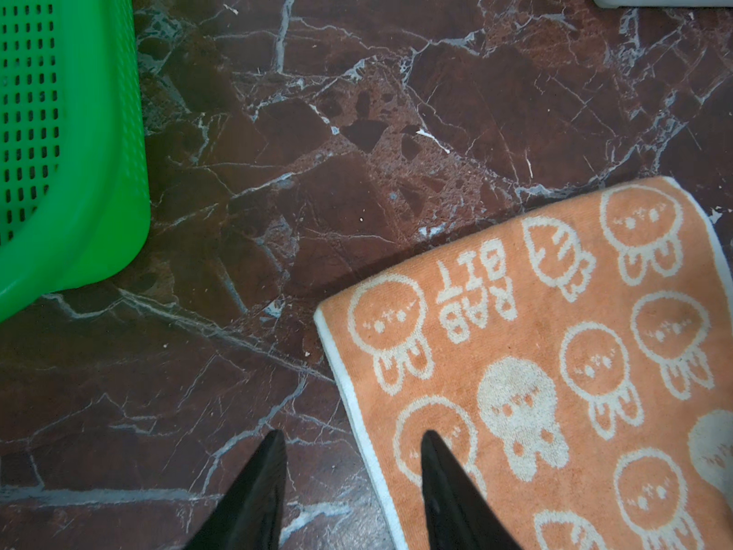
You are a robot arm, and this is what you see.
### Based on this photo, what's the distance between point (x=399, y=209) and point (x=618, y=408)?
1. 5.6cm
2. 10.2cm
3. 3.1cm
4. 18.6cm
4. 18.6cm

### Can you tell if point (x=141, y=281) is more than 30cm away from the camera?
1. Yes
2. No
2. No

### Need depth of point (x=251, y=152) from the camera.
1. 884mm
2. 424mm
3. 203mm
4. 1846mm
3. 203mm

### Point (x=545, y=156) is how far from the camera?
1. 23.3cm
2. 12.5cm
1. 23.3cm

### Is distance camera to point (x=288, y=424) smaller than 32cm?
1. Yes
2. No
1. Yes

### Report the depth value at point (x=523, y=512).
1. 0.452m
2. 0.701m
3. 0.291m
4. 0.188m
4. 0.188m

